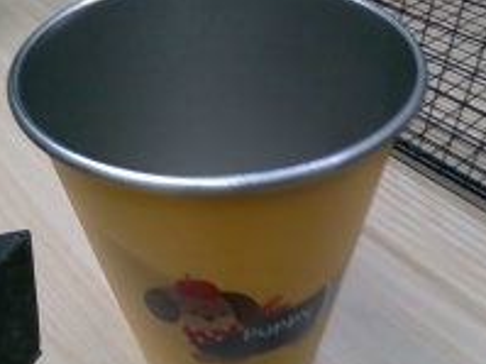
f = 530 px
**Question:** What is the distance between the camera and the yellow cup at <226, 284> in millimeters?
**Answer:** 107 millimeters.

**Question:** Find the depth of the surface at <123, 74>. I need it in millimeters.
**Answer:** 148 millimeters.

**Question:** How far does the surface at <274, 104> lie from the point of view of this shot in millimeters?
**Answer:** 162 millimeters.

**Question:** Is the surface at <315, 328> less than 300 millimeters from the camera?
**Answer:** Yes.

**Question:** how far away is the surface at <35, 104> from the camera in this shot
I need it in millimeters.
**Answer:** 112 millimeters.

